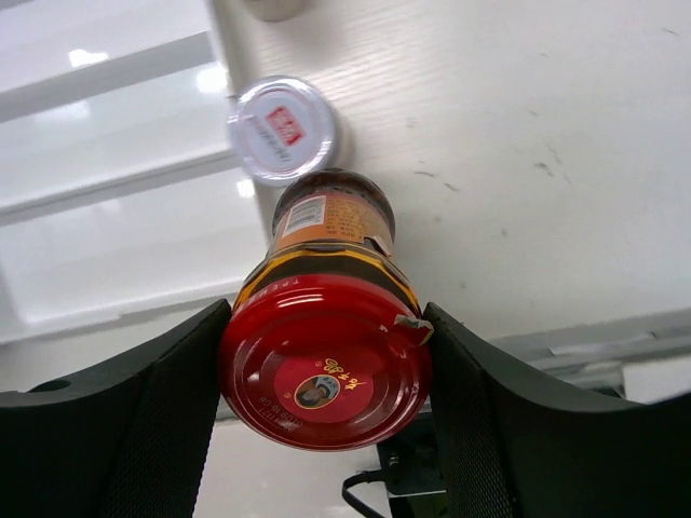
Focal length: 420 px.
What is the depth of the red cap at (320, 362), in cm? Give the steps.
Real size: about 6.1 cm
Endpoints: (219, 362), (429, 362)
Size in pixels = 429 - 219 = 210 px
Depth = focal length * real size / size in pixels = 420 * 6.1 / 210 = 12.2 cm
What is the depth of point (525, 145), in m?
0.309
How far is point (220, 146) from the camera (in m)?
0.333
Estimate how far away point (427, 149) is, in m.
0.318
